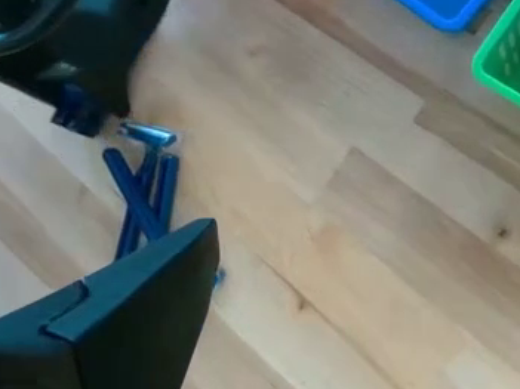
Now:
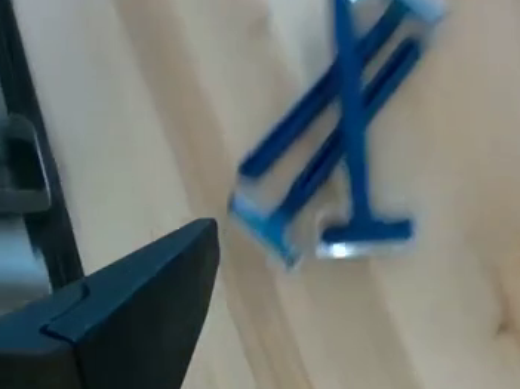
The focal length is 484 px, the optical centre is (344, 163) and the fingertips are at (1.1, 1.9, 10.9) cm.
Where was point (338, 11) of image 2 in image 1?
[113, 165]
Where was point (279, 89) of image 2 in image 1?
[108, 226]
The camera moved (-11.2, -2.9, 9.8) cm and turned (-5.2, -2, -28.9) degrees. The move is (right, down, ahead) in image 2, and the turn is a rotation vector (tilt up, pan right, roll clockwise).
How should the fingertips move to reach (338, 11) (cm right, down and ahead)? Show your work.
Match in image 1: (113, 165)
Lens distortion: small
Corrected for the turn = (113, 165) rotated by (5.2, 2, 28.9) degrees = (168, 15)
Shift in x = 168 − 338 = -170 px
Pixels from centre = 168 − 344 = -176 px
Depth = (focal length × move right − pixels from centre × move ahead) / shift = (484 × (-11.2) − (-176) × 9.8) / (-170) = (-5420.8 − (-1724.8)) / (-170) = -3696 / (-170) = 21.7 cm
Right of the camera = (x − centre x) × depth / focal length = (338 − 344) × 21.7 / 484 = -0.3 cm
Down from the camera = (y − centre y) × depth / focal length = (11 − 163) × 21.7 / 484 = -6.8 cm
Offset = (right, down, depth) − fingertips = (-0.3, -6.8, 21.7) − (1.1, 1.9, 10.9) = (-1.4, -8.7, 10.8) cm
Is that point where the fingertips would close? no
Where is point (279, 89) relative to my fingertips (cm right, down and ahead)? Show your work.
Match in image 1: (108, 226)
Lens distortion: small
Corrected for the turn = (108, 226) rotated by (5.2, 2, 28.9) degrees = (137, 67)
Shift in x = 137 − 279 = -142 px
Pixels from centre = 137 − 344 = -207 px
Depth = (focal length × move right − pixels from centre × move ahead) / shift = (484 × (-11.2) − (-207) × 9.8) / (-142) = (-5420.8 − (-2028.6)) / (-142) = -3392.2 / (-142) = 23.9 cm
Right of the camera = (x − centre x) × depth / focal length = (279 − 344) × 23.9 / 484 = -3.2 cm
Down from the camera = (y − centre y) × depth / focal length = (89 − 163) × 23.9 / 484 = -3.7 cm
Offset = (right, down, depth) − fingertips = (-3.2, -3.7, 23.9) − (1.1, 1.9, 10.9) = (-4.3, -5.6, 13.0) cm
Is that point where the fingertips would close? no
